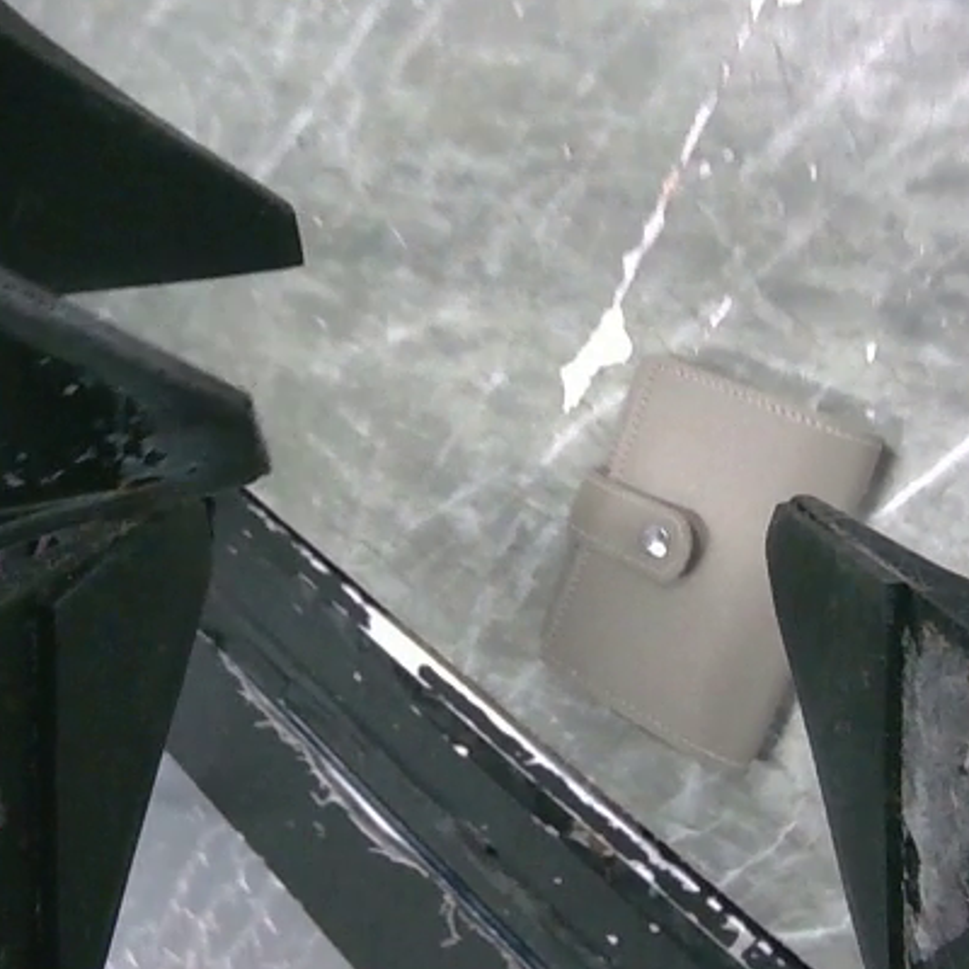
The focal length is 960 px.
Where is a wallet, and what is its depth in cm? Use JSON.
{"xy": [664, 633], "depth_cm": 28.0}
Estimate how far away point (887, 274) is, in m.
0.274
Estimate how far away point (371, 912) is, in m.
0.345
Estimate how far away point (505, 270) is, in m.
0.349
